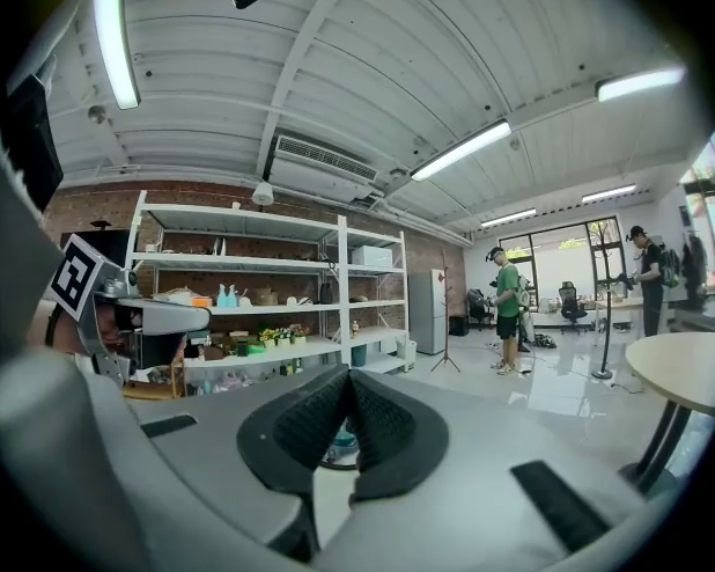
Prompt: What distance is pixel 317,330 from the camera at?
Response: About 2.30 m.

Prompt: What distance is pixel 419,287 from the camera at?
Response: About 3.10 m.

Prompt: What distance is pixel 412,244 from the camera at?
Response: About 3.60 m.

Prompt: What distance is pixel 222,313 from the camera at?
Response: About 1.17 m.

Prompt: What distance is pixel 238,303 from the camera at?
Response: About 1.36 m.

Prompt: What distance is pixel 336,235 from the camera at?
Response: About 2.08 m.

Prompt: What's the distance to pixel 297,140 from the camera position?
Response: About 1.41 m.

